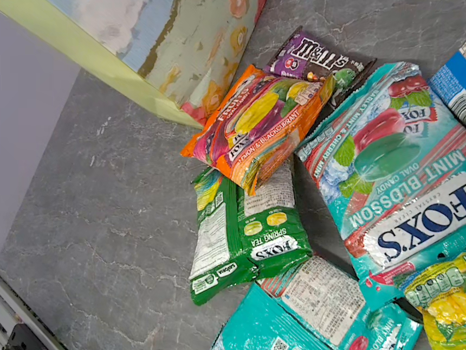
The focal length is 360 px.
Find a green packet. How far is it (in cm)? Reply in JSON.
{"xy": [252, 240], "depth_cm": 32.0}
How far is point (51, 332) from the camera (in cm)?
51.3
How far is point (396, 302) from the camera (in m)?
0.293
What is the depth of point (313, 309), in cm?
29.4
